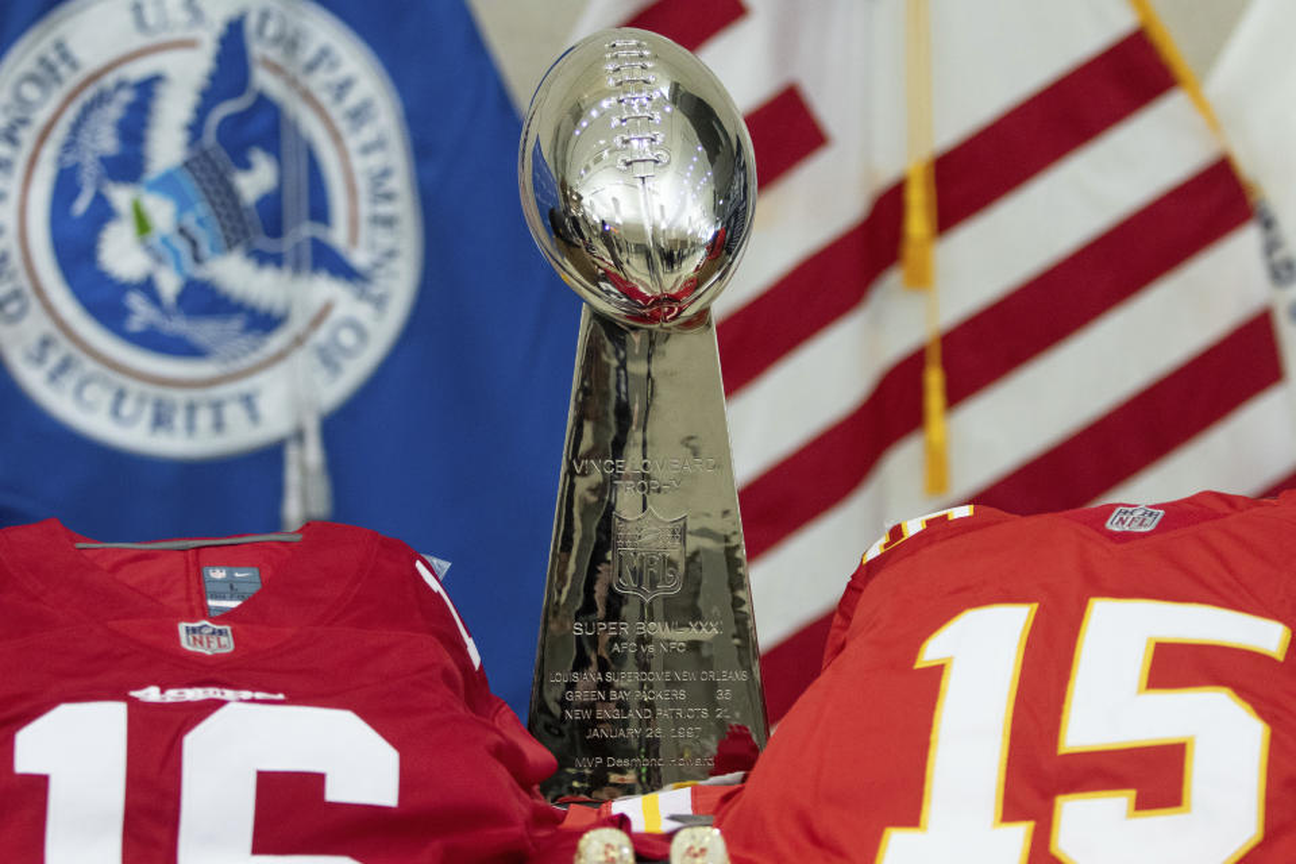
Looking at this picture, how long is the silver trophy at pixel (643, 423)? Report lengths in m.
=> 0.55 m
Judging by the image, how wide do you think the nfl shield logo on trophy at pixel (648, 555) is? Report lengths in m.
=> 0.05 m
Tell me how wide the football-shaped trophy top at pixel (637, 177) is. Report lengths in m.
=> 0.16 m
